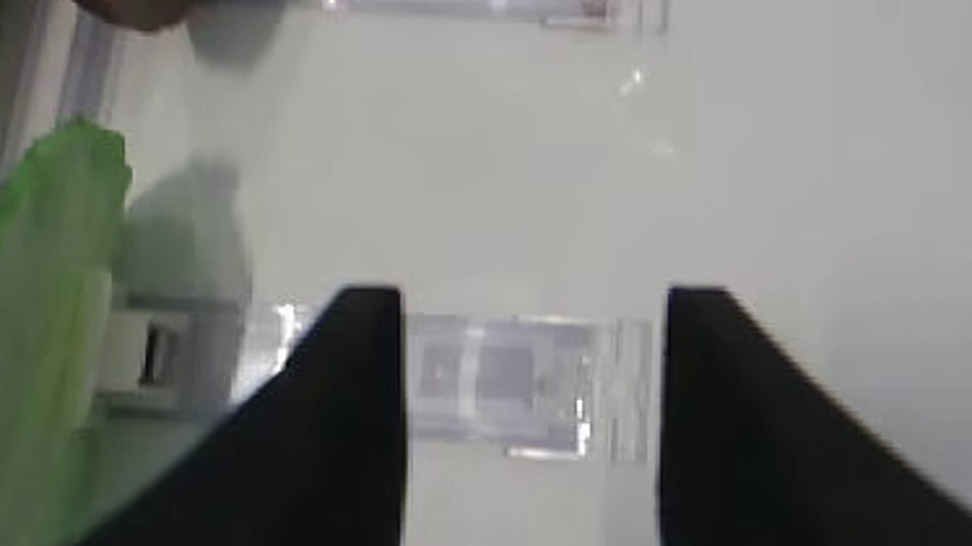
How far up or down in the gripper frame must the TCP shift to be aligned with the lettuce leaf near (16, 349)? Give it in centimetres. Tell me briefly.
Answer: Go 8.5 cm down.
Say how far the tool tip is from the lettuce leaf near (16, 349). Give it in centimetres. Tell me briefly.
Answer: Something like 19.7 cm.
